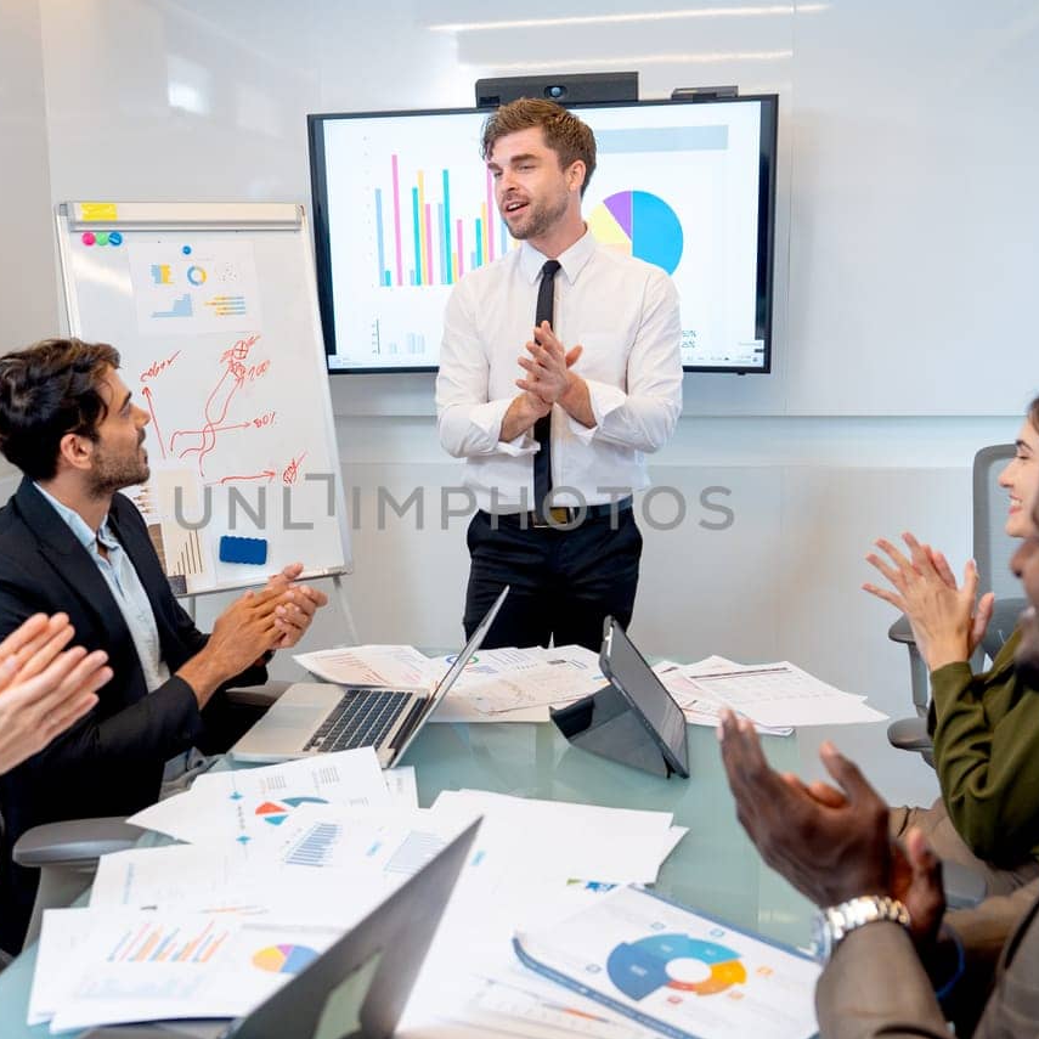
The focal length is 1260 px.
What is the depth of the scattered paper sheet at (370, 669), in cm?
221.3
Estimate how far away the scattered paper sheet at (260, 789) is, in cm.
164.7
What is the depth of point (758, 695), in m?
2.088
